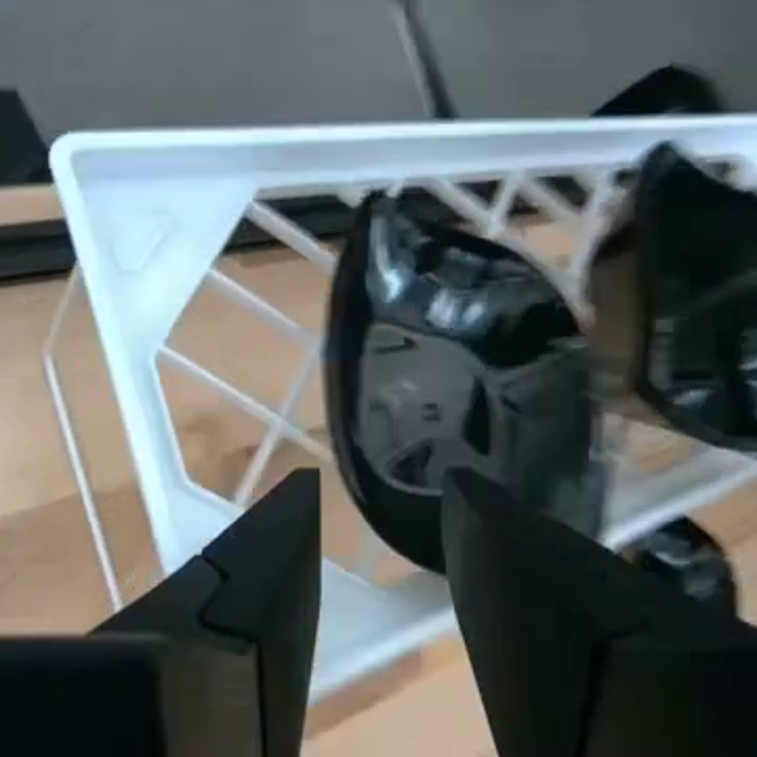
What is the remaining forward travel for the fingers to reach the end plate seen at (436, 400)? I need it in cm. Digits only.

7

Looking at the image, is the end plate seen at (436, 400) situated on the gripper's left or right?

right

